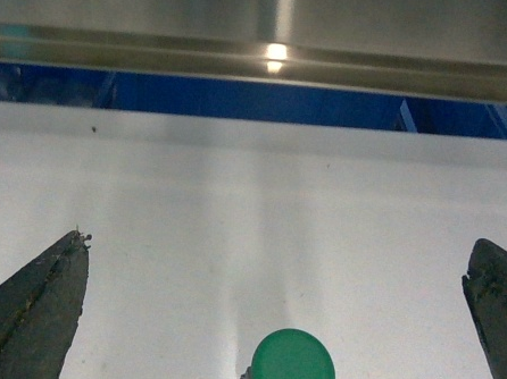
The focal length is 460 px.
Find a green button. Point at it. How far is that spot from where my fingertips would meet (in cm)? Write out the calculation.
Where the fingertips would meet: at (274, 247), depth: about 10.1 cm
Green button: at (293, 370), depth: about 19.9 cm
Ahead = object depth - fingertip depth = 19.9 - 10.1 = 9.8 cm
Right of the fingertips: about 1.7 cm
Down from the fingertips: about 7.7 cm
Straight-line distance = sqrt(ahead^2 + right^2 + down^2) = sqrt(9.8^2 + 1.7^2 + 7.7^2) = 12.6 cm
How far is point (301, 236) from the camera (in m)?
0.34
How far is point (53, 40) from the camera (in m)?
0.32
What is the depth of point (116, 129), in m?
0.40
